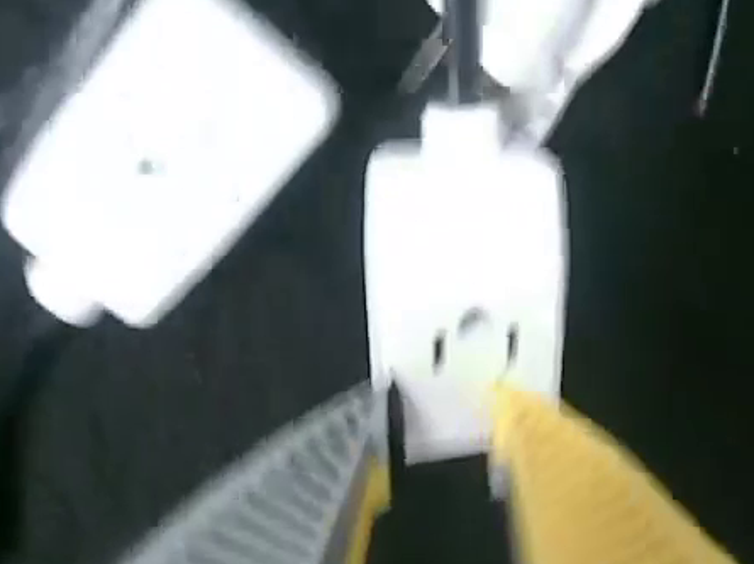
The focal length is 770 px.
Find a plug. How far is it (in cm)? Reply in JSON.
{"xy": [197, 114], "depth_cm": 10.1}
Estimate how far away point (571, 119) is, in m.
0.124
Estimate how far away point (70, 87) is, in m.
0.114
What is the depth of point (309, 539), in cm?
9.0
